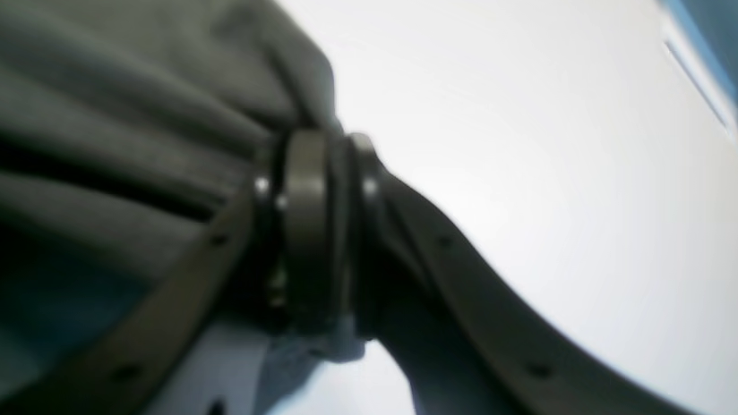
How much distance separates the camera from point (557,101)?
41.0 cm.
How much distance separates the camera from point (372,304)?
10.1 cm.
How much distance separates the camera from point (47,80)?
14.1 cm.
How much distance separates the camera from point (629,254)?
46.1 cm.
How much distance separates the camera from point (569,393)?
5.6 cm.
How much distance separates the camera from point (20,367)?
13.9 cm.
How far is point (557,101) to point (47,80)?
36.9 cm.
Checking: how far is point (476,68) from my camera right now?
34.2 cm.
